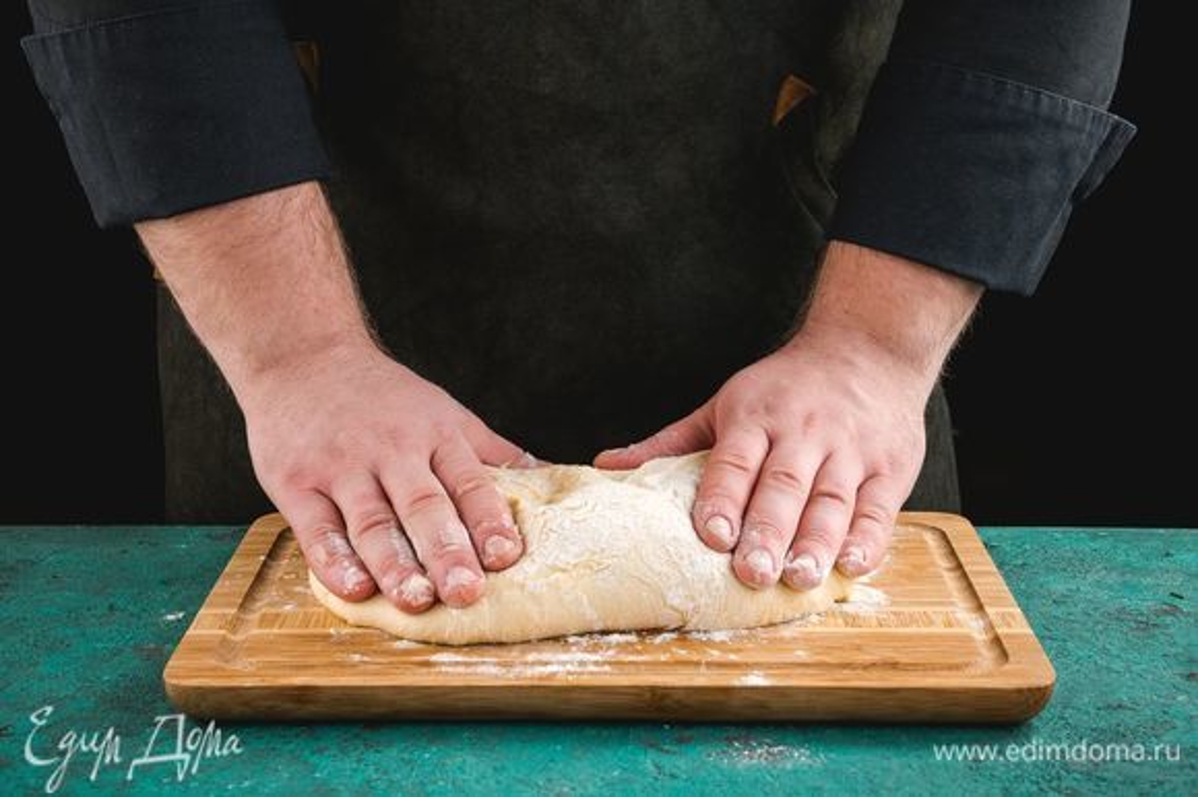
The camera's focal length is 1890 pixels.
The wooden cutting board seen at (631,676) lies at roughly 772 mm from the camera.
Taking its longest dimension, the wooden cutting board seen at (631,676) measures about 365 mm.
